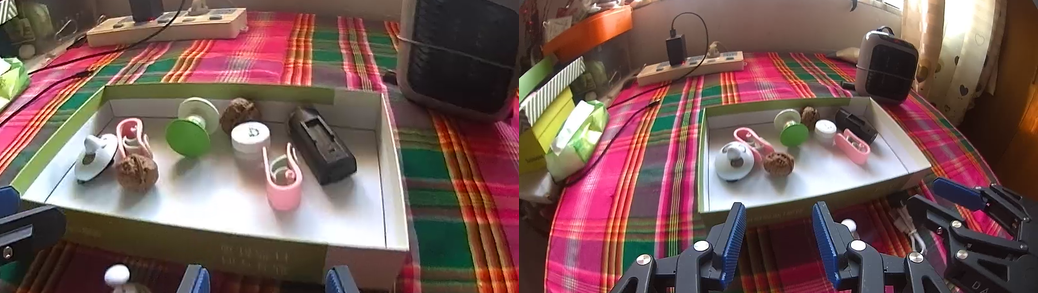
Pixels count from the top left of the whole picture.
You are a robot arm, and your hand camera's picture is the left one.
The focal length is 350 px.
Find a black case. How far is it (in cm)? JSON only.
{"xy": [320, 147], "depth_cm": 22.4}
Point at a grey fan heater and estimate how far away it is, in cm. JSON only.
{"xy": [466, 44], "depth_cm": 23.7}
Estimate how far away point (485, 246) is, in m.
0.183
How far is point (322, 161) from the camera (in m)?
0.216
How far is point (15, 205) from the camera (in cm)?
16.0
